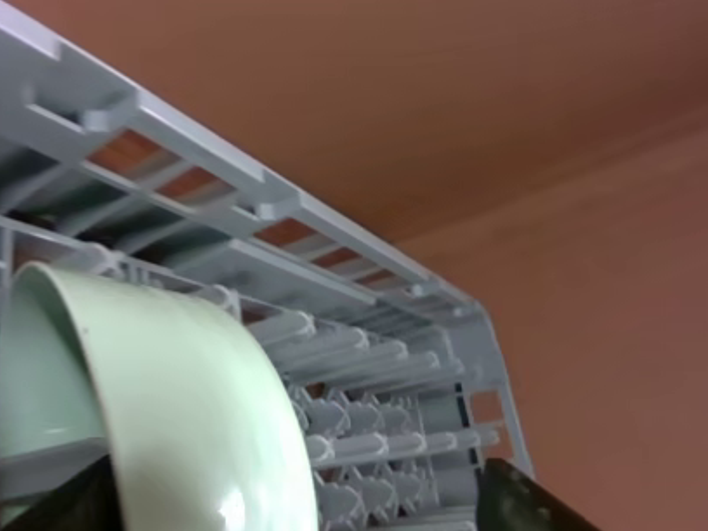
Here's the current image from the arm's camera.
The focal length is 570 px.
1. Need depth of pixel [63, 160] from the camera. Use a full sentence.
Seen from the camera, pixel [63, 160] lies at a depth of 18.3 centimetres.
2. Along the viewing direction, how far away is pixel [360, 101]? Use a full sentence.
In this image, the depth of pixel [360, 101] is roughly 40.5 centimetres.
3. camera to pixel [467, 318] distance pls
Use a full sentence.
Pixel [467, 318] has a depth from the camera of 51.1 centimetres.
